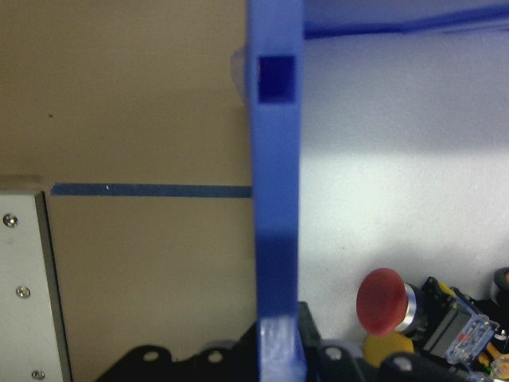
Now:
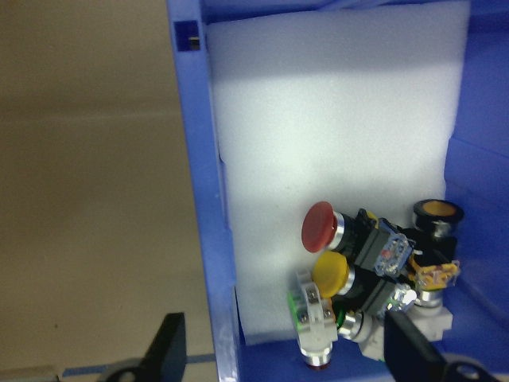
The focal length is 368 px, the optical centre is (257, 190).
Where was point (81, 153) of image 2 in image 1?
out of view
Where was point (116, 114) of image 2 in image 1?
out of view
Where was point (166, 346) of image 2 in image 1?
on the gripper
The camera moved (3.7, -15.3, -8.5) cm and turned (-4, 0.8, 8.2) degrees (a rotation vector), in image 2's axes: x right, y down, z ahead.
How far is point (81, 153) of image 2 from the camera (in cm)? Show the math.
In image 1: out of view, so can't triangulate
Depth: about 27.2 cm
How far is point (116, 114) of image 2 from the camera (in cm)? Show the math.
In image 1: out of view, so can't triangulate
Depth: about 26.5 cm
